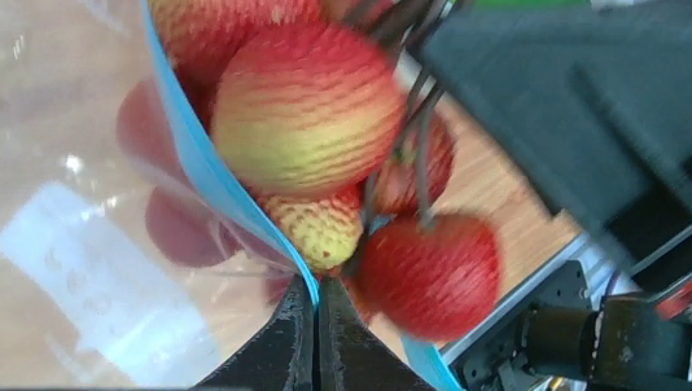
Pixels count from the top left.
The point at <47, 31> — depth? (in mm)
about 285 mm
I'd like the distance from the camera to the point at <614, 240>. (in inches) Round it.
about 6 in
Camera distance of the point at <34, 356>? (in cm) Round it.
about 27 cm
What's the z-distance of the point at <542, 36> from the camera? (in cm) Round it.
about 13 cm
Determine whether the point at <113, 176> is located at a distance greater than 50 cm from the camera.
no
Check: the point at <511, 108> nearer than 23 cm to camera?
yes
